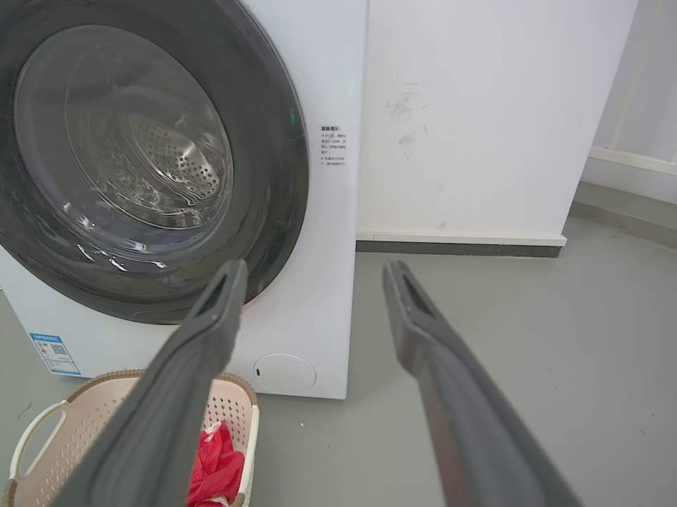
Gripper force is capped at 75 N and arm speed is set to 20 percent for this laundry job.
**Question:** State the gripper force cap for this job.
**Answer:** The gripper force is capped at 75 N.

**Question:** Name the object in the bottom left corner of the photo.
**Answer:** It is a pale pink laundry basket with holes in its sides.

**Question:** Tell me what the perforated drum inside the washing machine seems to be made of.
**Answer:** Shiny metal

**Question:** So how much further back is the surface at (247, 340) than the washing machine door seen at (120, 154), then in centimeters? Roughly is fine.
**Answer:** 11 centimetres

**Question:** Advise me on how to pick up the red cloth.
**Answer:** Pinch a loose fold of the fabric and lift it slowly so it doesn't snag on anything.

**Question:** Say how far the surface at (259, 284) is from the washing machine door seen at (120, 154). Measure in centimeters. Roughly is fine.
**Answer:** 28 centimetres

